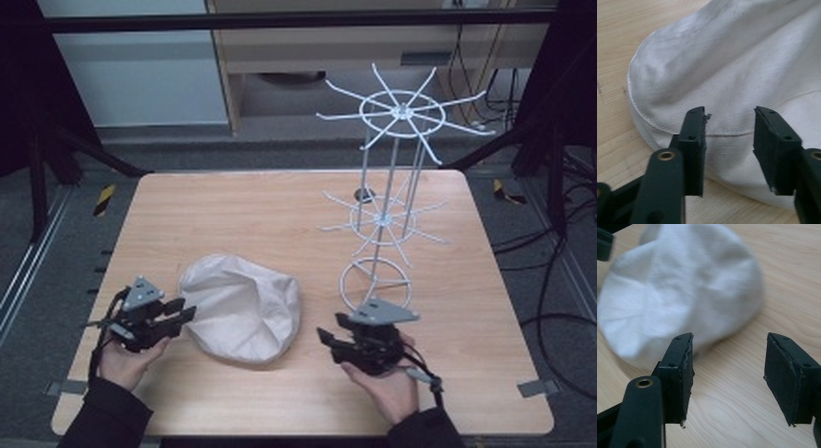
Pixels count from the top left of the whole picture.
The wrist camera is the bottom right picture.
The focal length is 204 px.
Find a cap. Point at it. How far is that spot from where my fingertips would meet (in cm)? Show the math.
Where the fingertips would meet: pixel (728, 347), depth ≈ 11.2 cm
Cap: pixel (683, 289), depth ≈ 15.9 cm
Ahead = object depth − fingertip depth = 15.9 − 11.2 = 4.7 cm
Right of the fingertips ≈ -3.2 cm
Down from the fingertips ≈ -4.2 cm
Straight-line distance = √(ahead² + right² + down²) = √(4.7² + (-3.2)² + (-4.2)²) = 7.1 cm
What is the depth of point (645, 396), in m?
0.062
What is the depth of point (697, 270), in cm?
15.9
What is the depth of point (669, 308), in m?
0.161
